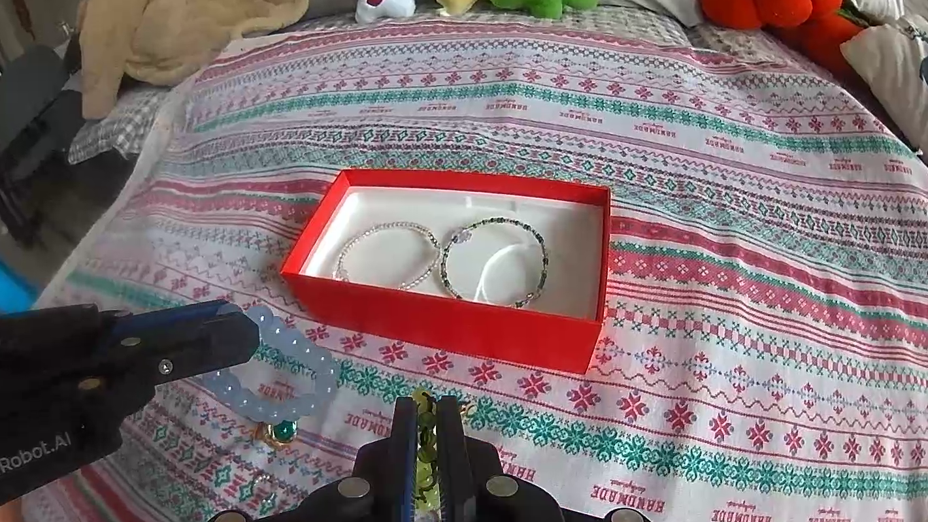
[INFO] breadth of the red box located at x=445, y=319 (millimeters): 110
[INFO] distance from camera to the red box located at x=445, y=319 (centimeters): 20.6
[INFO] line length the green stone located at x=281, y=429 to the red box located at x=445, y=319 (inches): 4.7
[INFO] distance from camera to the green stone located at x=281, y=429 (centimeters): 22.5
